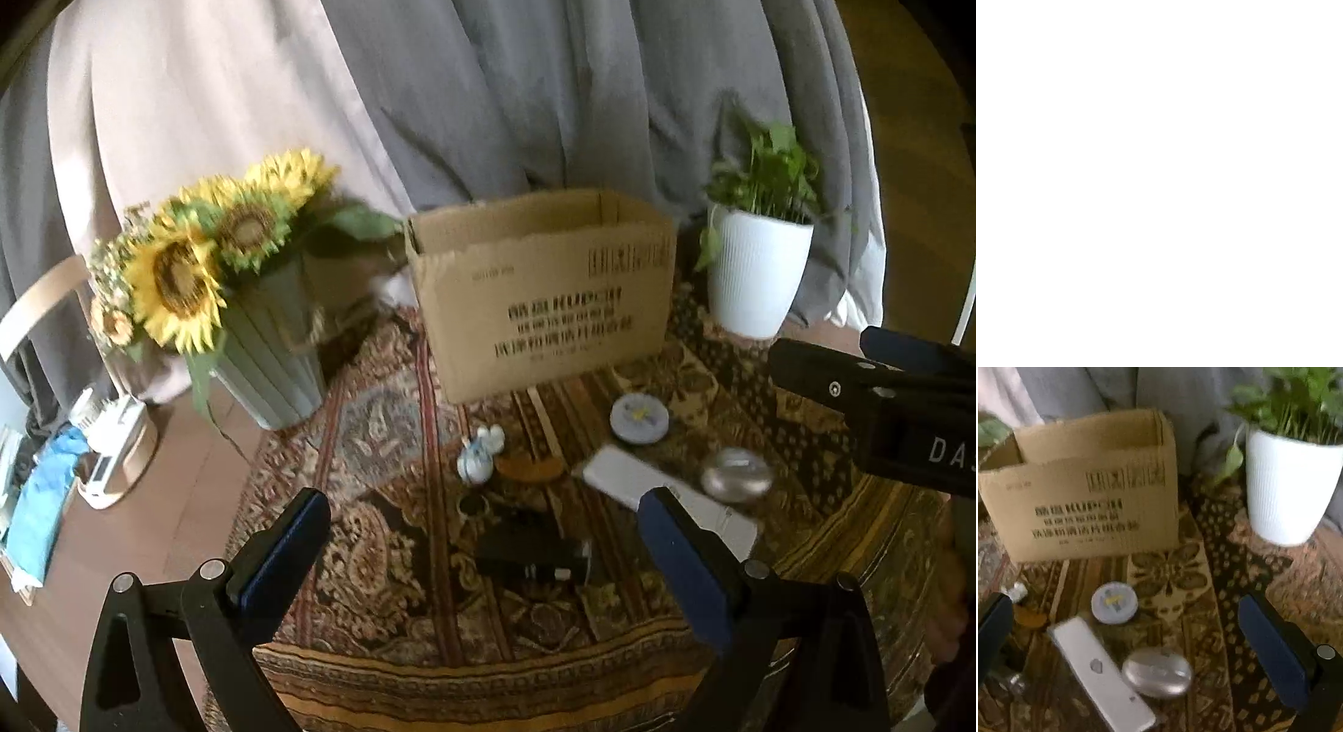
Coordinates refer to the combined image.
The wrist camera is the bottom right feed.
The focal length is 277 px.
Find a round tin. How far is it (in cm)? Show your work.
Location: (1114, 601)
Endpoints: (1090, 603), (1138, 603)
Size in the image = 1138 - 1090 = 48 px
True size: about 5.0 cm
Distance = focal length * true size / size in the image = 277 * 5.0 / 48 = 28.9 cm
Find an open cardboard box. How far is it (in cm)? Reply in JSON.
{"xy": [1089, 501], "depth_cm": 30.1}
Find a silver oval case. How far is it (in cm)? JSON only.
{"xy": [1157, 672], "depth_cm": 19.8}
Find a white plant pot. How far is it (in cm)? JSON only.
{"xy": [1291, 488], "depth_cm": 27.2}
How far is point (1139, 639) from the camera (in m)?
0.255
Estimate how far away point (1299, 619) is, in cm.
23.6
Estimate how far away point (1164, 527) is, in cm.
32.5
